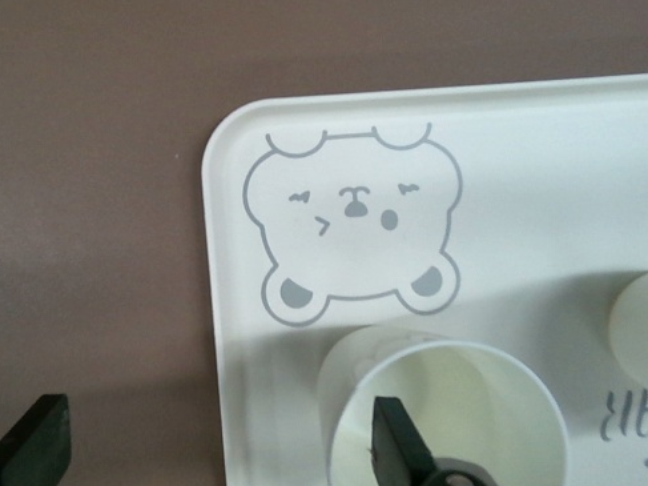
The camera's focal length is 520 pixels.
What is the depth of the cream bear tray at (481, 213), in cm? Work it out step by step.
Actual size ≈ 19.0 cm
Edges: (214, 309), (609, 307)
Size in pixels = √((609 - 214)² + (309 - 307)²) = 395 px
Distance = focal length × actual size / size in pixels = 520 × 19.0 / 395 = 25.0 cm
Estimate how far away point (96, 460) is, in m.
0.240
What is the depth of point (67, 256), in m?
0.241
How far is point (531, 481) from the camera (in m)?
0.185
